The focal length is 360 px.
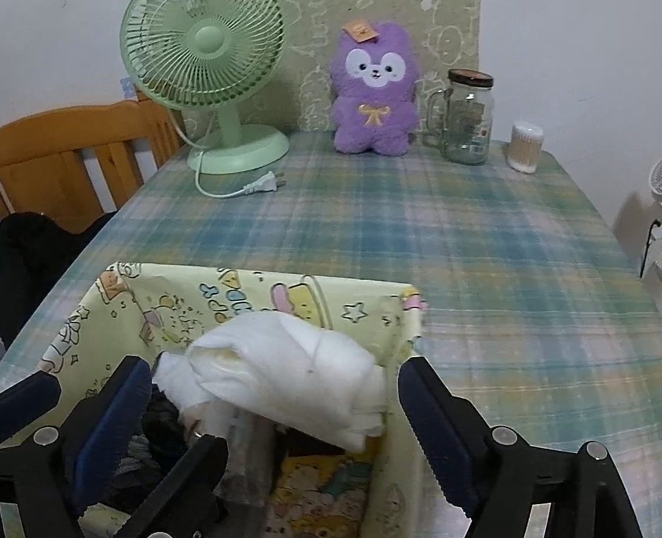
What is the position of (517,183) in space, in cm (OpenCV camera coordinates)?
(28.9, -12.6, 48.9)

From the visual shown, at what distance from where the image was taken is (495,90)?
1.811ft

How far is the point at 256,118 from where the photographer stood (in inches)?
25.07

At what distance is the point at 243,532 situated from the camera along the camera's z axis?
169mm

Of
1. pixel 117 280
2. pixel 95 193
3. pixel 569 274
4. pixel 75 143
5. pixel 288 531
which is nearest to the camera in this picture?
pixel 288 531

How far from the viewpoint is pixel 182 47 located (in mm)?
353

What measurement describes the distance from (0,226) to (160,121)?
1.481 feet

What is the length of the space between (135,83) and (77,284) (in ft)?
0.878

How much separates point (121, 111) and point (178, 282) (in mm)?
599

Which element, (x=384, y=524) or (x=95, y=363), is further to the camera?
(x=95, y=363)

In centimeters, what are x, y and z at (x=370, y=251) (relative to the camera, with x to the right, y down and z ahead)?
(4.1, -1.8, 37.3)

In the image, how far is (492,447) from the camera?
7.0 centimetres

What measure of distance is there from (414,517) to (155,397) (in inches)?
7.02

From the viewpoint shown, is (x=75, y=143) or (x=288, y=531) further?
(x=75, y=143)

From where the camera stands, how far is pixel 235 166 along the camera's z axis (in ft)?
1.709

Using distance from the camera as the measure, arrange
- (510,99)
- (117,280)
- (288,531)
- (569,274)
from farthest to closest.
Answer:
1. (510,99)
2. (569,274)
3. (117,280)
4. (288,531)

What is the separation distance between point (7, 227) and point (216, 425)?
2.613ft

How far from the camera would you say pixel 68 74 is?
1.800 ft

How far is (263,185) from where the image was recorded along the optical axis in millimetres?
464

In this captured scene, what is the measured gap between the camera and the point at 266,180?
18.12 inches

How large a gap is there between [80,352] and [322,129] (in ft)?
1.902

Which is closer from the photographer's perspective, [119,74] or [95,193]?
[119,74]

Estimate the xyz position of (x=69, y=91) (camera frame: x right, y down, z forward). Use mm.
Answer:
(-566, -406, 576)
